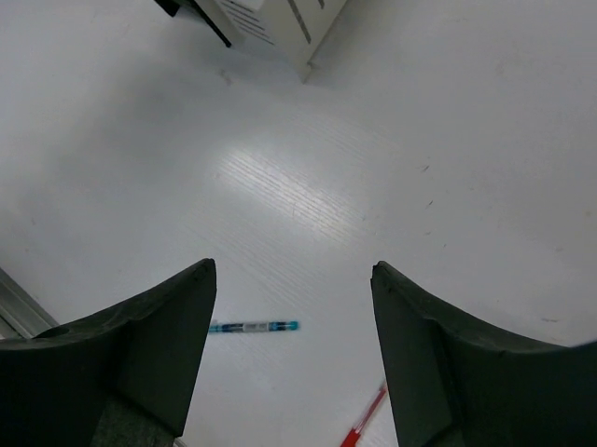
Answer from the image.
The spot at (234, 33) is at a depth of 423 millimetres.
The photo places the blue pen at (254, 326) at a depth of 400 millimetres.
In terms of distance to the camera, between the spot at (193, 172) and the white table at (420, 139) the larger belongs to the spot at (193, 172).
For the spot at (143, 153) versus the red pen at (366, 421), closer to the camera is the red pen at (366, 421).
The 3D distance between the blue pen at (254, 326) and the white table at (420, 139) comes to 266 millimetres.
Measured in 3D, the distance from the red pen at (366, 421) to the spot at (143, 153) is 406 millimetres.
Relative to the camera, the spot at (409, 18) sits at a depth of 389 millimetres.
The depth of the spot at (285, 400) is 385 millimetres.
